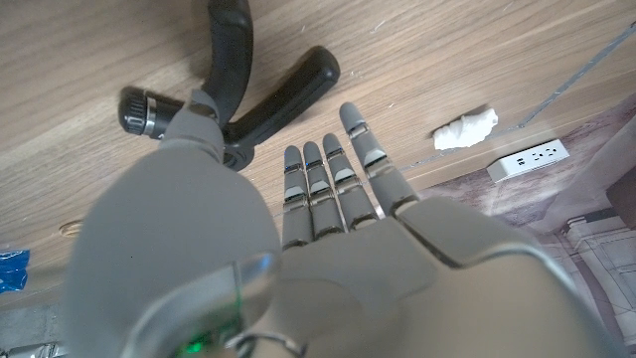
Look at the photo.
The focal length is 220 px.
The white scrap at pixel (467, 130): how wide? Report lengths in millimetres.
About 34 millimetres across.

